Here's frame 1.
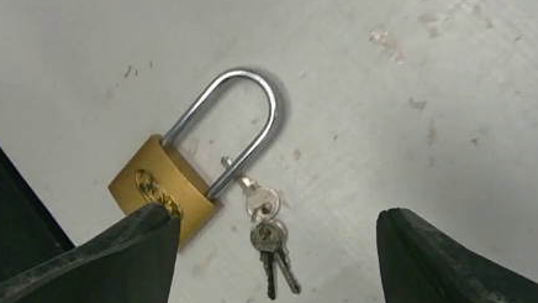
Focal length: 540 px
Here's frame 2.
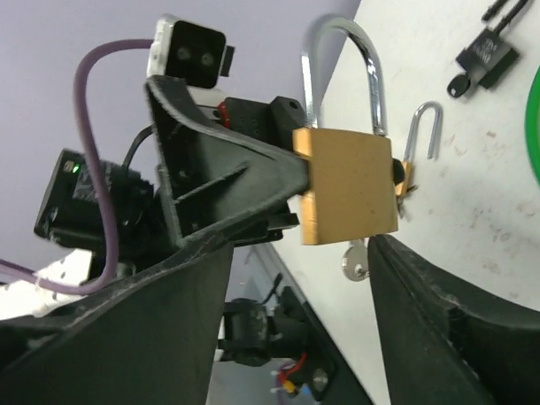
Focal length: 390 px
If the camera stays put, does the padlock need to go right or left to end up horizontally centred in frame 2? Left
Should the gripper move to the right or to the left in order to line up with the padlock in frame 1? Left
